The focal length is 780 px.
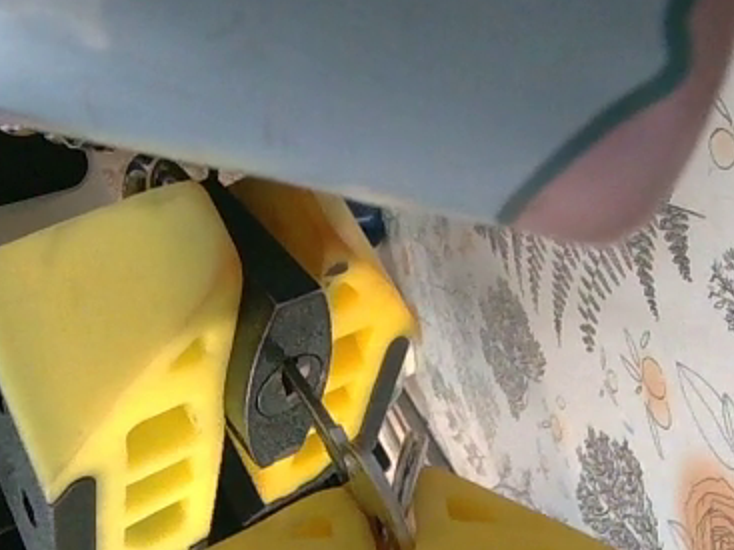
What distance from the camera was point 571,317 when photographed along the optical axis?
234 mm

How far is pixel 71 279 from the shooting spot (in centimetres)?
9.9

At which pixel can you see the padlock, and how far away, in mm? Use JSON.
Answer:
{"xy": [287, 357], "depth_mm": 107}

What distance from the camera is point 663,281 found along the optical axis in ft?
0.575

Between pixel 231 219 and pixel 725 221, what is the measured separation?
3.80 inches

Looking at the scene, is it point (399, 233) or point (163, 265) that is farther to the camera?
point (399, 233)

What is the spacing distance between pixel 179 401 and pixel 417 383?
1.396ft

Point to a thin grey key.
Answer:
[353, 465]

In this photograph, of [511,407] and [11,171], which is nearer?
[11,171]

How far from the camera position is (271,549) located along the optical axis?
0.076 meters

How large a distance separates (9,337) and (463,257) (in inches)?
10.18

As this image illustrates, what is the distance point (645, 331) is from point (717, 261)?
3.9cm

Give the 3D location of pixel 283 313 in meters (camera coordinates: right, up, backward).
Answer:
(-0.011, -0.005, -0.101)

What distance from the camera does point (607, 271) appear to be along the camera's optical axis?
0.203 metres

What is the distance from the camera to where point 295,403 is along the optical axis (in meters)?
0.115

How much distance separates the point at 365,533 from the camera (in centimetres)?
7.9

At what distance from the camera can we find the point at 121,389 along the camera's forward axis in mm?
95

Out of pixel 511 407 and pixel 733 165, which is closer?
pixel 733 165

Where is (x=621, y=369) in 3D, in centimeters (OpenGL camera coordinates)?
(6.7, -2.5, -20.6)
